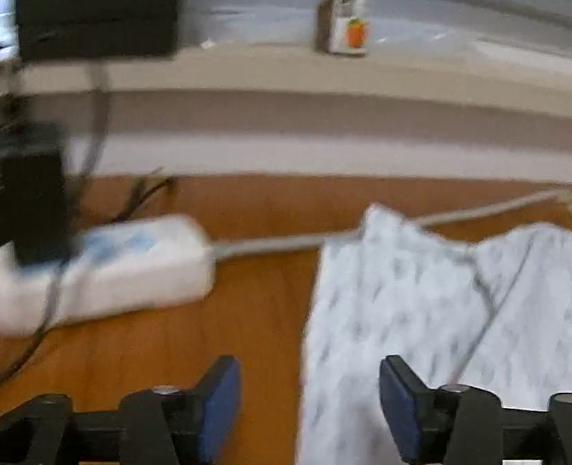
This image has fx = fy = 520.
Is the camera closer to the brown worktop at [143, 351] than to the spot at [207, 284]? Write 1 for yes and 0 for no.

1

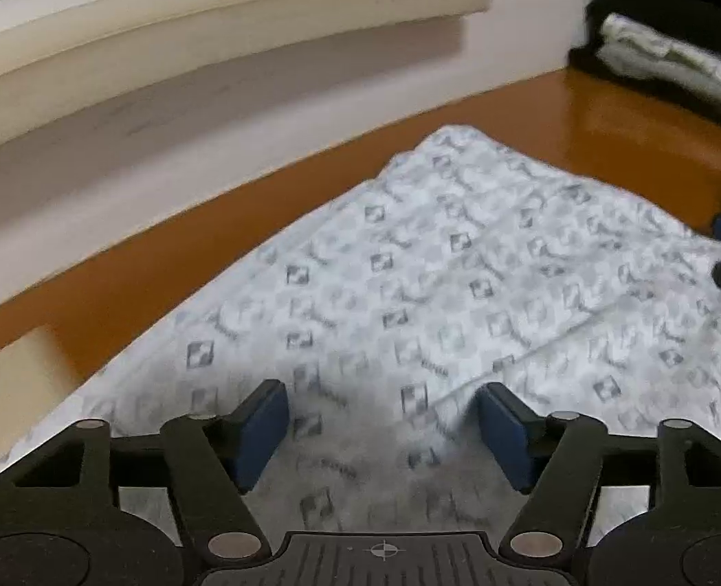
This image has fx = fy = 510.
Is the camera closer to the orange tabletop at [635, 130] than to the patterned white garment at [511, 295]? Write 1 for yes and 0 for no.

0

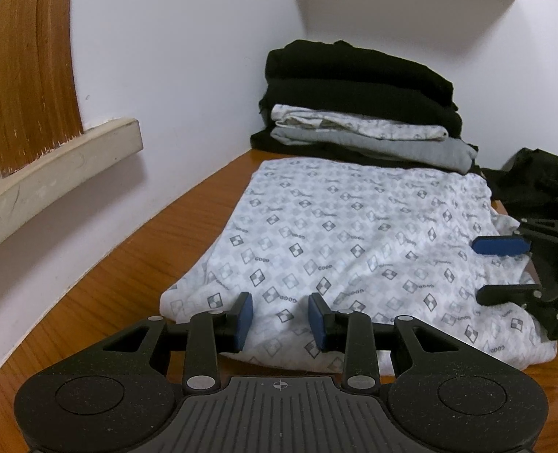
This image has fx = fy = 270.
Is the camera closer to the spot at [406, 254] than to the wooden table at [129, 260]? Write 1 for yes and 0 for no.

1

